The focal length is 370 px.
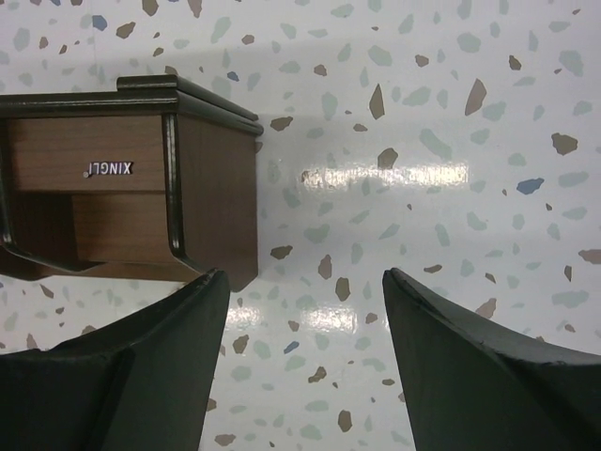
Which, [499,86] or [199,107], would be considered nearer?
[199,107]

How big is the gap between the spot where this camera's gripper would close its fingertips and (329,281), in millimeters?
168

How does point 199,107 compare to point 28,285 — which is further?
point 28,285

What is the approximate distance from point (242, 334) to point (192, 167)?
18.3 centimetres

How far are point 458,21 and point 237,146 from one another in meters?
0.19

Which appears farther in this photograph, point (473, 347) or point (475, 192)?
point (475, 192)

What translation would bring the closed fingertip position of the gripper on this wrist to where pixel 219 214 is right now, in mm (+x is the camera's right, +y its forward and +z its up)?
(-55, 87, 28)

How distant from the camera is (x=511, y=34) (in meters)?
0.27

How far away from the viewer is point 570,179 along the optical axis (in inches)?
10.96

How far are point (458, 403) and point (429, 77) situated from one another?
0.879 feet

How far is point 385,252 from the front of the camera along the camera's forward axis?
305 mm

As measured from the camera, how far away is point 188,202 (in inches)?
7.70

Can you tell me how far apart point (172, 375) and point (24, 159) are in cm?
17.8

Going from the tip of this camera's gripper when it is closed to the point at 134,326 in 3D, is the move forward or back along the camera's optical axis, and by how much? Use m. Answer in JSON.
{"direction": "back", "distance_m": 0.063}

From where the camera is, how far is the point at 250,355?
13.06 inches

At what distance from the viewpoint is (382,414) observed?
12.59 inches

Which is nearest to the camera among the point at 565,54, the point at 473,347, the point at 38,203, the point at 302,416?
the point at 473,347

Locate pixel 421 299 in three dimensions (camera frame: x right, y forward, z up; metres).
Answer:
(0.033, 0.106, -0.020)

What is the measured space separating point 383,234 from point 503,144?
11.5cm

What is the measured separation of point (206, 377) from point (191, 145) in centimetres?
12.5

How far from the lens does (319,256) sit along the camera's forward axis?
313 mm

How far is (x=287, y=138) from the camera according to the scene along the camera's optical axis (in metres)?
0.31

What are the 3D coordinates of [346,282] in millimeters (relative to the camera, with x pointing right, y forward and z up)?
(32, 312, -43)

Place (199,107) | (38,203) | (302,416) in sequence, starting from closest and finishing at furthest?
1. (199,107)
2. (38,203)
3. (302,416)

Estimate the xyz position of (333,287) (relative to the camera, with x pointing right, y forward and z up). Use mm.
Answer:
(22, 314, -48)

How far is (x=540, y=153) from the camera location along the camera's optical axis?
0.28m

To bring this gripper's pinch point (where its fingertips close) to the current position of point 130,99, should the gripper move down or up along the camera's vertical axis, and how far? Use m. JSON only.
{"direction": "up", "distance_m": 0.081}
